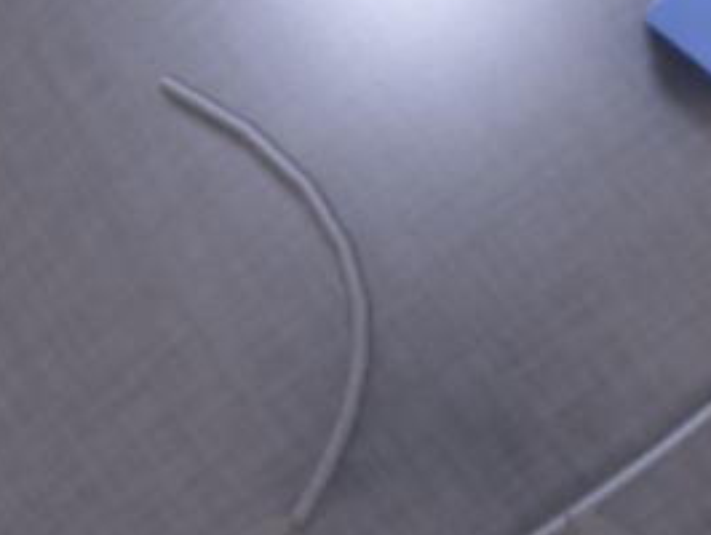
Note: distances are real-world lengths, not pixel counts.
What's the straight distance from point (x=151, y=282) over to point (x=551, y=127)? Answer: 121 millimeters
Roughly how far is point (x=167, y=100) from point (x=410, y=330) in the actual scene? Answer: 97 millimeters
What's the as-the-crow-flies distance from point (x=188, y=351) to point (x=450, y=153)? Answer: 92 millimeters
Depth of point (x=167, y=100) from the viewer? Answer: 186 millimeters
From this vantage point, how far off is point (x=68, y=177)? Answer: 189 millimeters
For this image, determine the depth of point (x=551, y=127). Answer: 173 millimeters
